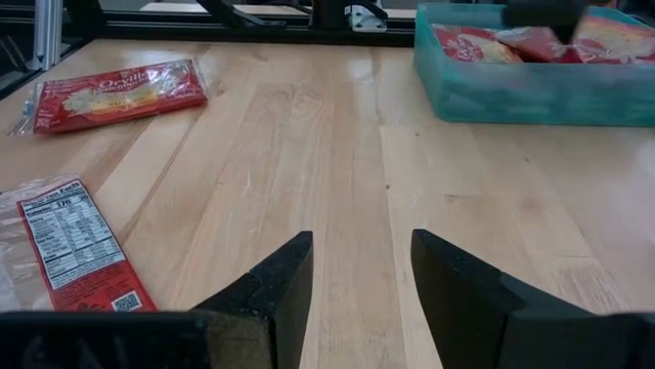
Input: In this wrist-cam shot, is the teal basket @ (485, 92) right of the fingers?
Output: yes
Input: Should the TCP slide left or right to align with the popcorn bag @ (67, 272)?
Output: Pretty sure it's left.
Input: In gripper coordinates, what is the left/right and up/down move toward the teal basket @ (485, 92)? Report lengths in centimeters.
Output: The gripper should go 13 cm right and 3 cm up.
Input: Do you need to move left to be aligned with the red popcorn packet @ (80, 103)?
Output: yes
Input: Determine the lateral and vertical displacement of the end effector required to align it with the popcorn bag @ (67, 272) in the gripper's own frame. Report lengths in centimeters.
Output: Aligning the claw with the popcorn bag @ (67, 272) in the tool frame takes 17 cm left and 6 cm down.
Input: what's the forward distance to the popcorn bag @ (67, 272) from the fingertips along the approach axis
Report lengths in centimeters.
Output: Estimated 7 cm.
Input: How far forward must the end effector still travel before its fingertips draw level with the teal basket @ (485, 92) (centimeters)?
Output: The teal basket @ (485, 92) is 22 cm ahead.
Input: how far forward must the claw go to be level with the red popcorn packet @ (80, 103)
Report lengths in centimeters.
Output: About 25 cm, forward only.
